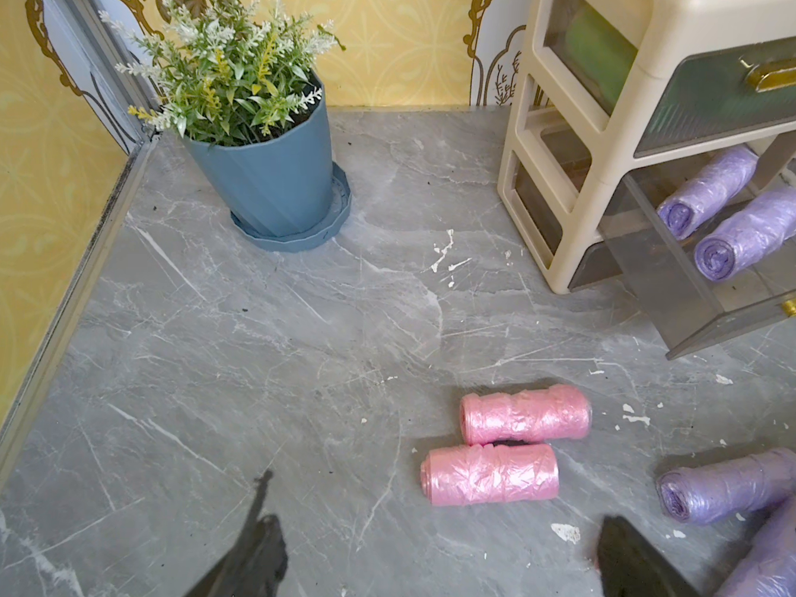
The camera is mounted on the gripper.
### What is the depth value of the pink roll at 534,416 in centimetres? Reply in plain English.
31.4 cm, roughly.

### Tell me how long the pink roll at 534,416 is, end to end. (Unit: centimetres) Reply in plain English.
Maybe 10.3 cm.

### The top drawer at 759,85 and the lilac roll at 755,231: which of them is farther from the lens? Reply in plain English.
the lilac roll

### How far is the pink roll at 534,416 located from the lilac roll at 755,231 in centimetres? Reply in plain English.
Looks like 21.3 cm.

